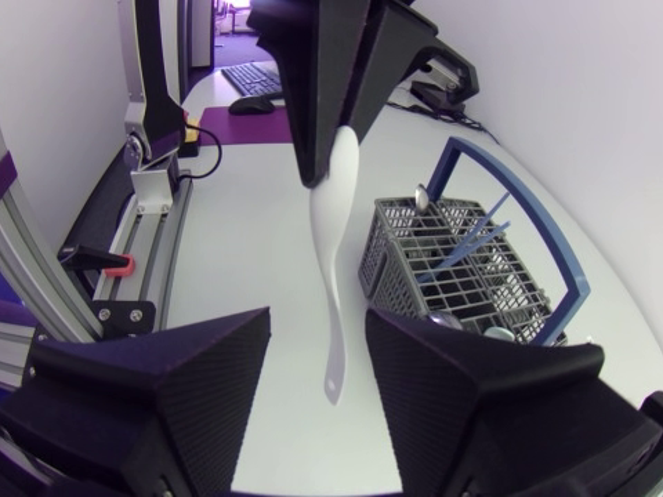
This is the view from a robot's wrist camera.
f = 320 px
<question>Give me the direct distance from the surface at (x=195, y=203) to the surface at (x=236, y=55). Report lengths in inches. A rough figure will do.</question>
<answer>162 inches</answer>
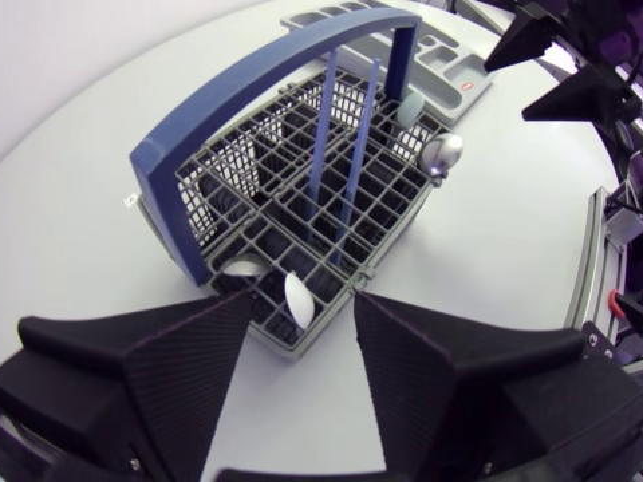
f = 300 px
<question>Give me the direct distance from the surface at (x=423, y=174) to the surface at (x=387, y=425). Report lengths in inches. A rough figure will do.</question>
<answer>7 inches</answer>
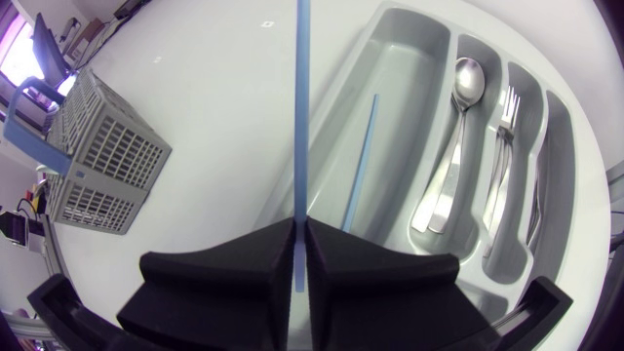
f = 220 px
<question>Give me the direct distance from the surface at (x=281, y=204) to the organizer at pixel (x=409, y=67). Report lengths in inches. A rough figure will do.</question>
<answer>8 inches</answer>
